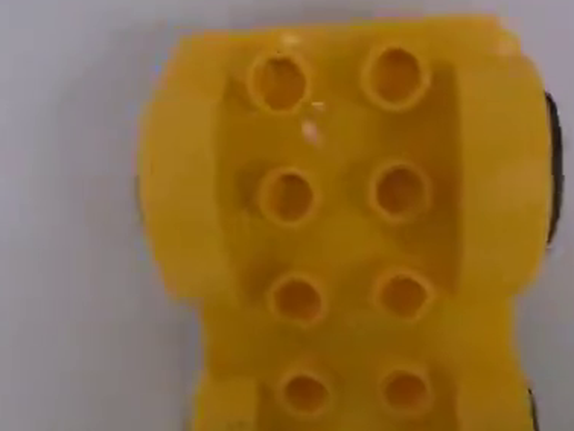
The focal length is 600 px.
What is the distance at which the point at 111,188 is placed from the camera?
11.9 centimetres

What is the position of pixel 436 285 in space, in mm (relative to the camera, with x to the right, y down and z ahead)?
(22, 10, 86)

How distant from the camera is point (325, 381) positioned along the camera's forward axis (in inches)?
3.51

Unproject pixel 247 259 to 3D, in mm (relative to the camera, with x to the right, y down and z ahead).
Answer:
(-6, 7, 91)

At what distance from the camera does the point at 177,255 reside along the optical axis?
0.088m

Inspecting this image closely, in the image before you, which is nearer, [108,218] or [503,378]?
[503,378]

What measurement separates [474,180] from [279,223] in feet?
0.092

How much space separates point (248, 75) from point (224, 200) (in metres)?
0.017

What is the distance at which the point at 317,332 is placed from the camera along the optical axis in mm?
91

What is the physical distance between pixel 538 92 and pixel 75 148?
0.274ft

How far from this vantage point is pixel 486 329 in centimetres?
8.8

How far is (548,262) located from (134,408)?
0.091 meters

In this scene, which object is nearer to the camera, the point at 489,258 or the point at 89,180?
the point at 489,258

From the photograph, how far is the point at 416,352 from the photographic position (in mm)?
89

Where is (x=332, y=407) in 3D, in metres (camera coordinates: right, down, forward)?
(0.007, 0.030, 0.090)

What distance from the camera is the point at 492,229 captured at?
0.078m

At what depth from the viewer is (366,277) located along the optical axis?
3.48 inches

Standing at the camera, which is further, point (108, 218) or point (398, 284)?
point (108, 218)

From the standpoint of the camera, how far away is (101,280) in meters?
0.123
